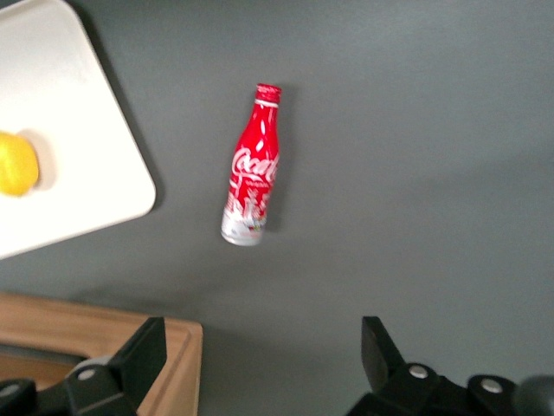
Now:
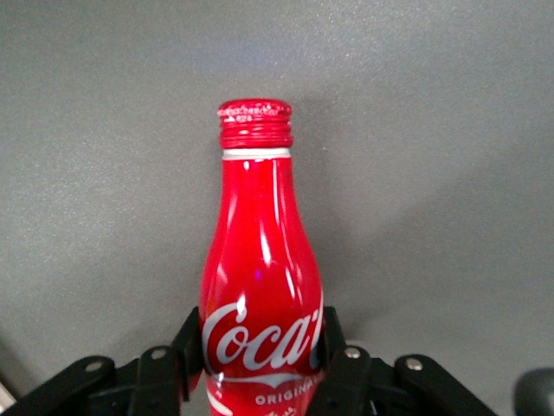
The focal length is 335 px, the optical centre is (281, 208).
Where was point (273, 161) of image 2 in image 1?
[271, 107]
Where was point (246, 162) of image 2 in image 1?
[261, 105]
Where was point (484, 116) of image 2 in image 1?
[357, 108]
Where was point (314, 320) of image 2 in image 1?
[272, 164]
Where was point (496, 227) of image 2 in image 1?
[353, 153]
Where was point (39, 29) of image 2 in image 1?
[197, 34]
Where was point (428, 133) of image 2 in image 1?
[334, 109]
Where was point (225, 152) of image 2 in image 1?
[255, 99]
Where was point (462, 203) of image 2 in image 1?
[342, 140]
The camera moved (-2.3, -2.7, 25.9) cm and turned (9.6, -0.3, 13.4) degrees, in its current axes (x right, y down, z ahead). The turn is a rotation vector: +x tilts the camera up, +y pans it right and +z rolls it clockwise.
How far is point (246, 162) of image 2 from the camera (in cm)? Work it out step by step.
In image 1: (261, 105)
Lens distortion: small
With the camera's turn undone = (261, 105) rotated by (-9.6, 0.3, -13.4) degrees = (247, 170)
Shift in y = 170 - 162 = 8 px, too small to triangulate
Estimated depth ≈ 11.8 cm
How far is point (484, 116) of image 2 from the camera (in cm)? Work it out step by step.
In image 1: (357, 108)
Lens distortion: small
With the camera's turn undone = (357, 108) rotated by (-9.6, 0.3, -13.4) degrees = (338, 152)
Shift in x = 338 - 484 = -146 px
Pixels from centre = 338 - 281 = 57 px
Depth = (focal length * move right - pixels from centre * move ahead) / shift = (335 * (-2.3) - 57 * 25.9) / (-146) = (-770.5 - 1476.3) / (-146) = -2246.8 / (-146) = 15.4 cm
